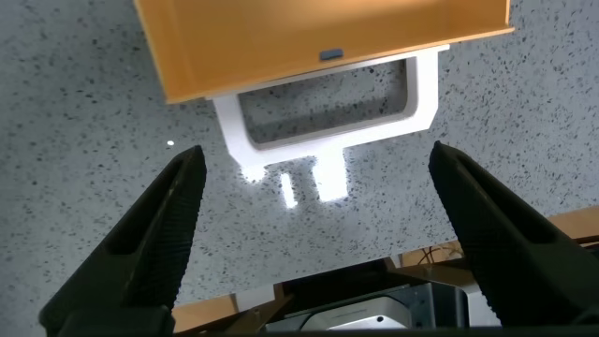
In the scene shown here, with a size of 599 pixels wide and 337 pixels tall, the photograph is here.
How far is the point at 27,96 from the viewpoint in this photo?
8.08 inches

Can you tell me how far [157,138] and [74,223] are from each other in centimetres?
9.9

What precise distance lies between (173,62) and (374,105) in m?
0.15

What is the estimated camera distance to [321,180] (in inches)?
9.89

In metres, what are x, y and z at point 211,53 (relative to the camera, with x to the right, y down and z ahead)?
(-0.057, -0.079, 0.209)

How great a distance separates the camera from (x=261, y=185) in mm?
246

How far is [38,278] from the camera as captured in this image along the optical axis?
24.9 cm

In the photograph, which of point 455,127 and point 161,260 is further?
point 455,127

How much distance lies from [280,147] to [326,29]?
9.0 cm

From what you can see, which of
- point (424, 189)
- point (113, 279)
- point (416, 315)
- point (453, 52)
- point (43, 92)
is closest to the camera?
point (113, 279)

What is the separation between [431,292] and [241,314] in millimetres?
234

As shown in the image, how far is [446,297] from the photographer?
35.3cm

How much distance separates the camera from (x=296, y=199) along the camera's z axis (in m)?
0.25

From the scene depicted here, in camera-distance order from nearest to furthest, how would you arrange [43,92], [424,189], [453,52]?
[43,92] < [453,52] < [424,189]

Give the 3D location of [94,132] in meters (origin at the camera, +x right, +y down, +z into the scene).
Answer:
(-0.145, -0.025, 0.218)

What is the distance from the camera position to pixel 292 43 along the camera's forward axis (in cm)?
21.4

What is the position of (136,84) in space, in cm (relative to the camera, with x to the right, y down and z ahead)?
(-11.1, -5.8, 21.1)

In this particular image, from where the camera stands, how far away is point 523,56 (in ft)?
0.78

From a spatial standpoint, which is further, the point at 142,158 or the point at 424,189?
the point at 424,189

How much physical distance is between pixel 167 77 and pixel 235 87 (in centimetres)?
3.7

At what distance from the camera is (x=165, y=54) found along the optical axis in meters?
0.17

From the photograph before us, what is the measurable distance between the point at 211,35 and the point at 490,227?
7.75 inches

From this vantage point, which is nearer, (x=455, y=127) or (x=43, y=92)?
(x=43, y=92)
